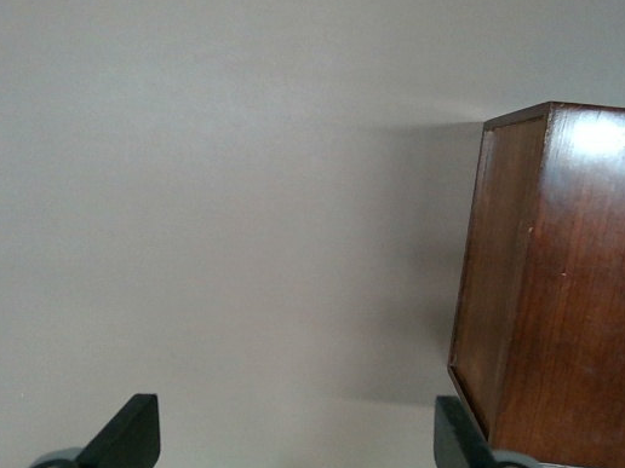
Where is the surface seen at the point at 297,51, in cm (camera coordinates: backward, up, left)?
(-61.7, 23.9, 2.0)

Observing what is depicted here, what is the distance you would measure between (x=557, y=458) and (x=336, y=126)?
0.457m

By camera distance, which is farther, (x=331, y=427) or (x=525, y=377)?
(x=331, y=427)

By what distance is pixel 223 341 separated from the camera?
685mm

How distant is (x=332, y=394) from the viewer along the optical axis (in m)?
0.683

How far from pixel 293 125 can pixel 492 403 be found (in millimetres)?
413

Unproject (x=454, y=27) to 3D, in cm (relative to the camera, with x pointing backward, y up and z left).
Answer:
(-59.6, 26.4, -18.2)

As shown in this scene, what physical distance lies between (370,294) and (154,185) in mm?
337

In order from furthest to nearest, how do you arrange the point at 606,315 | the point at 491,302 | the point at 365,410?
the point at 365,410
the point at 491,302
the point at 606,315

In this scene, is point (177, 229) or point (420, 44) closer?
point (420, 44)

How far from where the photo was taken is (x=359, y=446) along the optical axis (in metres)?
0.692

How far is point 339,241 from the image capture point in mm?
649

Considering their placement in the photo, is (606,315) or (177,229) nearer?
(606,315)

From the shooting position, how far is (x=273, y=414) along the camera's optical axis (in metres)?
0.695

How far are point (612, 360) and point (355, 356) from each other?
1.093 feet

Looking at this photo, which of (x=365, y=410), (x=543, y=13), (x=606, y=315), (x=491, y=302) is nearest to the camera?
(x=606, y=315)

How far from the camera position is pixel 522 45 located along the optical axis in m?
0.592

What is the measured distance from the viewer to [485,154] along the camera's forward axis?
59.3 centimetres

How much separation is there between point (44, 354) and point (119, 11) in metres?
0.507

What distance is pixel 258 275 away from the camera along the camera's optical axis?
66.6 centimetres

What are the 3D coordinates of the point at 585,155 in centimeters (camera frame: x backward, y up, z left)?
(-40.4, 6.9, -24.0)

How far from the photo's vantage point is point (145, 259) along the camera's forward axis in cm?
67.6

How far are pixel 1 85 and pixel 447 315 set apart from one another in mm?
693
